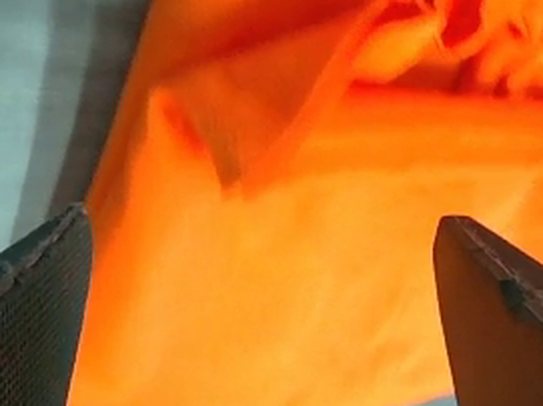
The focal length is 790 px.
Figure out whether the spot at pixel <345, 367> or the spot at pixel <169, 309> is nearer the camera. Use a full sentence.
Of the spot at pixel <169, 309> and the spot at pixel <345, 367>, the lower depth value goes to the spot at pixel <169, 309>.
If I'm looking through this camera, how far away is the spot at pixel <323, 227>? Use a full sentence.
The spot at pixel <323, 227> lies at roughly 9.7 in from the camera.
Let me know the depth of the spot at pixel <349, 267>. Use a full sentence.
In this image, the depth of the spot at pixel <349, 267> is roughly 10.5 in.
How far from the camera would you say the spot at pixel <313, 5> is? Use a full sentence.
The depth at the spot at pixel <313, 5> is 7.8 in.
In this picture, how far from the camera is the spot at pixel <387, 67>? Use a full sentence.
The spot at pixel <387, 67> lies at roughly 8.8 in from the camera.
Range to the spot at pixel <125, 13>? Use a full sentence.
Along the camera's viewing axis, the spot at pixel <125, 13> is 7.3 in out.
